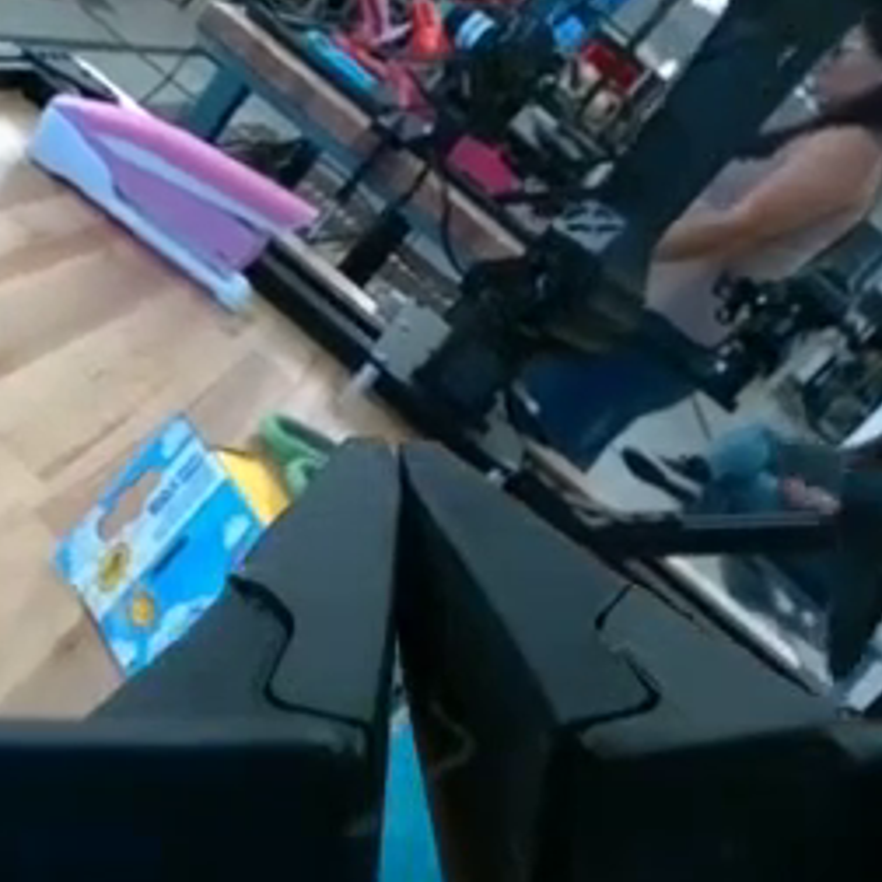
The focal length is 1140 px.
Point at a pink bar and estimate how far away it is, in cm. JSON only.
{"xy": [180, 187], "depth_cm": 71.5}
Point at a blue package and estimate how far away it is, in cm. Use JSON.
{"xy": [162, 523], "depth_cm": 38.7}
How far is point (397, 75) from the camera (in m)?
2.094
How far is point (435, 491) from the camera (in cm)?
9.2
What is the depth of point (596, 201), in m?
0.699
